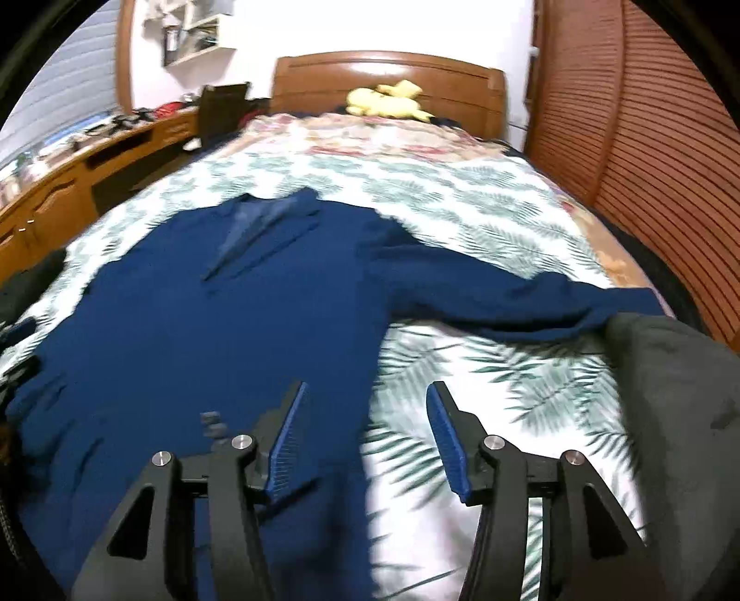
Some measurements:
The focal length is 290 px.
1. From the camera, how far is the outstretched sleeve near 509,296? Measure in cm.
about 30.7 centimetres
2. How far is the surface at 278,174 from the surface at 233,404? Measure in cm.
about 67.1 centimetres
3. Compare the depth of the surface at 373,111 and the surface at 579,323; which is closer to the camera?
the surface at 579,323
